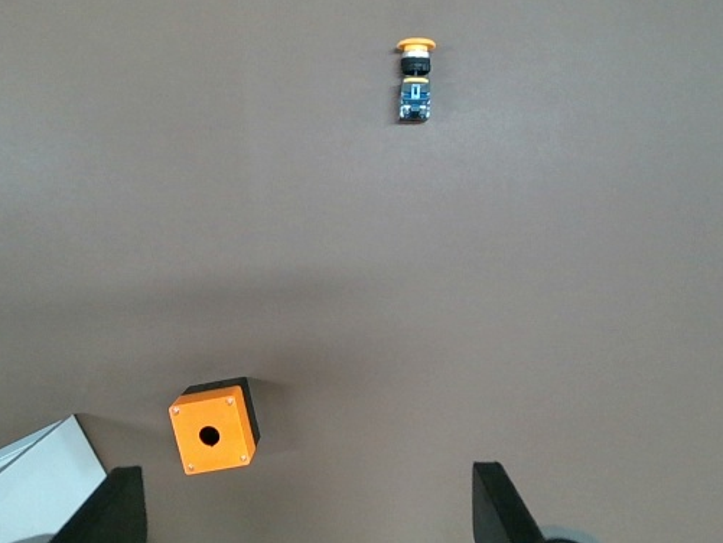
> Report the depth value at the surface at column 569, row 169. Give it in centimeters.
59.8
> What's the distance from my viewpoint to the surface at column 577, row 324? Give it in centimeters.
62.3
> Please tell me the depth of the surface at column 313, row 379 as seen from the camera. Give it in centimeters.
63.6
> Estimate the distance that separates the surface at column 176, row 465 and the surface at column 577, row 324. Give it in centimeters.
49.0
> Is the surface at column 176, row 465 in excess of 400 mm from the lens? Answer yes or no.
Yes
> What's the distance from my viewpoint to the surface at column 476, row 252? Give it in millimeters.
612
